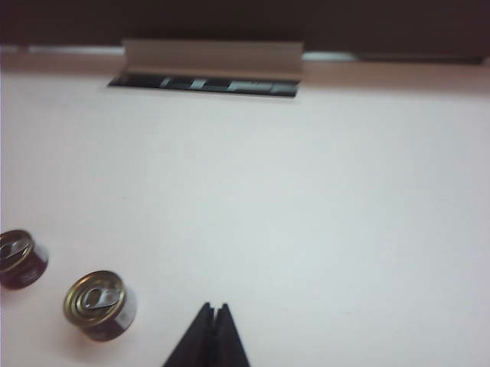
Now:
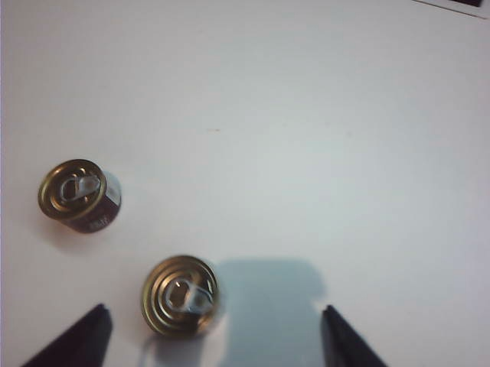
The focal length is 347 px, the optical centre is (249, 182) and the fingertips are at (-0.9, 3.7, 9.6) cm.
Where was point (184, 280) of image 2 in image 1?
[98, 287]
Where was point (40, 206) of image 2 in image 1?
out of view
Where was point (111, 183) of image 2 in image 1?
[39, 245]
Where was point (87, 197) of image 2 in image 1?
[18, 254]
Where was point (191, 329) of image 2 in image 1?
[101, 318]
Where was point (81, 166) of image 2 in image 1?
[16, 235]
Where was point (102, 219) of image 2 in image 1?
[32, 272]
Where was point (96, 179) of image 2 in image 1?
[26, 240]
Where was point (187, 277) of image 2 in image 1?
[100, 285]
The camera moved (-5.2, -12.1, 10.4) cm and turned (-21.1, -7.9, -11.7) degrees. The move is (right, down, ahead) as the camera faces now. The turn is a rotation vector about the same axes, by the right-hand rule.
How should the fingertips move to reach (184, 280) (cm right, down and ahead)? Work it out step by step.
Match in image 1: (98, 287)
Lens distortion: small
Without the rotation = (98, 287) rotated by (21.1, 7.9, 11.7) degrees = (151, 129)
Parallax in y = 129 − 280 = -151 px
Pixels from centre = 129 − 182 = -53 px
Depth = (focal length × move down − pixels from centre × move ahead) / parallax = (347 × (-12.1) − (-53) × 10.4) / (-151) = (-4198.7 − (-551.2)) / (-151) = -3647.5 / (-151) = 24.2 cm
Right of the camera = (x − centre x) × depth / focal length = (184 − 249) × 24.2 / 347 = -4.5 cm
Down from the camera = (y − centre y) × depth / focal length = (280 − 182) × 24.2 / 347 = 6.8 cm
Offset = (right, down, depth) − fingertips = (-4.5, 6.8, 24.2) − (-0.9, 3.7, 9.6) = (-3.6, 3.1, 14.6) cm
Between the fingers? no
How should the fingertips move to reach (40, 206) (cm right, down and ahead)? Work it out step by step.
Match in image 1: out of view, so can't triangulate
Estimated depth ≈ 27.8 cm
Right of the camera = (x − centre x) × depth / focal length = (40 − 249) × 27.8 / 347 = -16.7 cm
Down from the camera = (y − centre y) × depth / focal length = (206 − 182) × 27.8 / 347 = 1.9 cm
Offset = (right, down, depth) − fingertips = (-16.7, 1.9, 27.8) − (-0.9, 3.7, 9.6) = (-15.8, -1.8, 18.2) cm
Between the fingers? no
